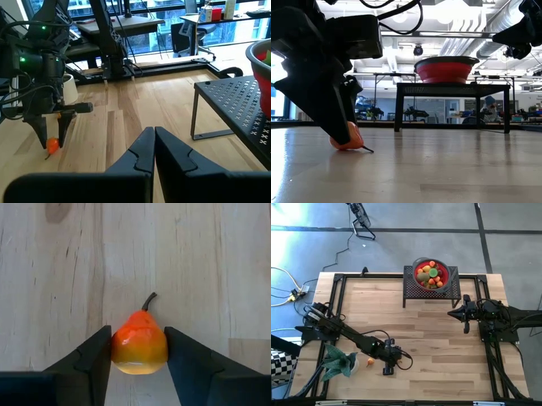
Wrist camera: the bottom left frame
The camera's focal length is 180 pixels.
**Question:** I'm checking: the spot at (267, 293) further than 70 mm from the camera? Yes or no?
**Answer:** yes

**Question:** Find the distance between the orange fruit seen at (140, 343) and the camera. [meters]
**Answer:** Maybe 0.087 m.

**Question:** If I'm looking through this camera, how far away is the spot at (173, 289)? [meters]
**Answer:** It's about 0.124 m away.

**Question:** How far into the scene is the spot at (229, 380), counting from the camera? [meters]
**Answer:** It's about 0.053 m away.

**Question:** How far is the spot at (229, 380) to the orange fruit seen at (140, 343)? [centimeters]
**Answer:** roughly 4.2 cm

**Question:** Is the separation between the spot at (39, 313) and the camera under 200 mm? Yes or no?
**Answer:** yes

